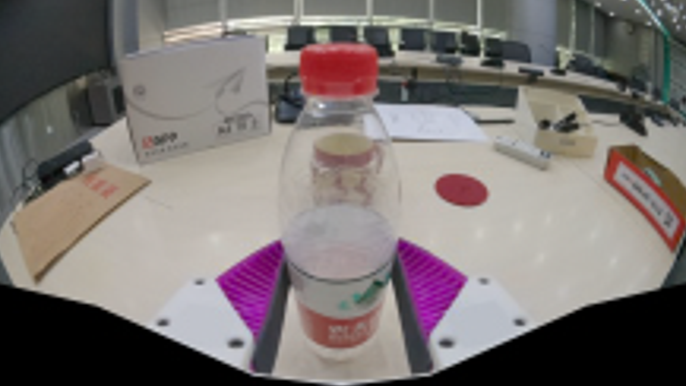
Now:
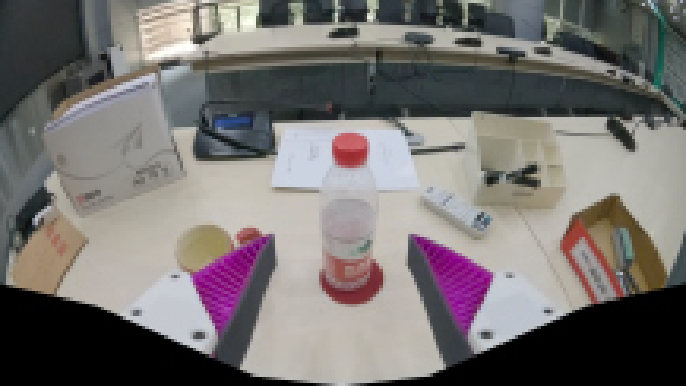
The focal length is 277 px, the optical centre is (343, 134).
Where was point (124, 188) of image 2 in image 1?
[206, 135]
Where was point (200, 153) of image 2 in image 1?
[282, 118]
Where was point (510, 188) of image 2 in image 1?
[558, 137]
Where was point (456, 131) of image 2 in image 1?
[502, 113]
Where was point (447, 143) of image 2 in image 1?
[499, 118]
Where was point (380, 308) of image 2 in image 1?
[493, 207]
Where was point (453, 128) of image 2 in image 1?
[499, 112]
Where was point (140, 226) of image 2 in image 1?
[228, 166]
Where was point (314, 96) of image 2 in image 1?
hidden
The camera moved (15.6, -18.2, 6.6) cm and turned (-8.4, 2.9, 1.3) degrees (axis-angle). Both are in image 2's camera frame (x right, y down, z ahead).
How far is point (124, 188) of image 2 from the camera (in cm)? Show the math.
Same point in image 1: (206, 135)
Lens distortion: too large to triangulate
Depth: about 44.3 cm
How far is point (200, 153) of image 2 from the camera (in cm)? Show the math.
Same point in image 1: (282, 118)
Lens distortion: too large to triangulate
Depth: about 59.7 cm
